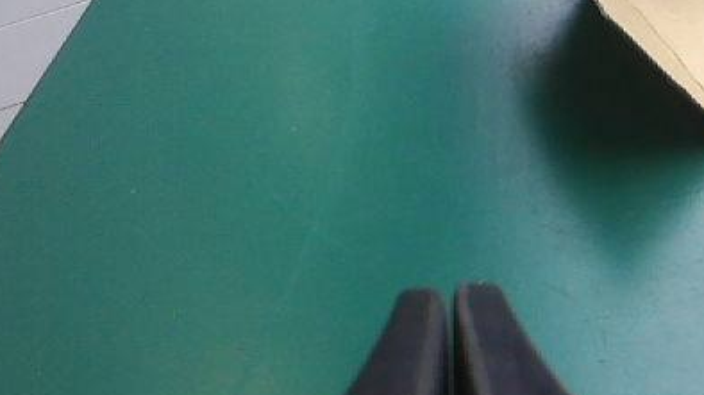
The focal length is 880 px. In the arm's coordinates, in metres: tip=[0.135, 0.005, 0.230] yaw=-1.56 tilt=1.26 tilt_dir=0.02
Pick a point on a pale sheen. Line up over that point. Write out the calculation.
Pale sheen: pixel (340, 58)
Where the gripper would land: below the image
Gap right in the image ≈ -0.060 m
Gap up in the image ≈ 0.325 m
Image right, in the arm's axes = (cos(yaw), sin(yaw)) = (cos(-1.56), sin(-1.56)) = (0.011, -1.000)
Image up, in the arm's axes = (-sin(yaw), cos(yaw)) = (1.000, 0.011)
Move = gap right · image right + gap up · image up = -0.060 · (0.011, -1.000) + 0.325 · (1.000, 0.011) = (0.324, 0.064) m
Goal = tip + move = (0.135, 0.005) + (0.324, 0.064) = (0.459, 0.069) m
Distance to move = √(0.324² + 0.064²) = 0.330 m
Lined up to begin with (within 0.02 m)? 0.330 ≥ 0.02, so no
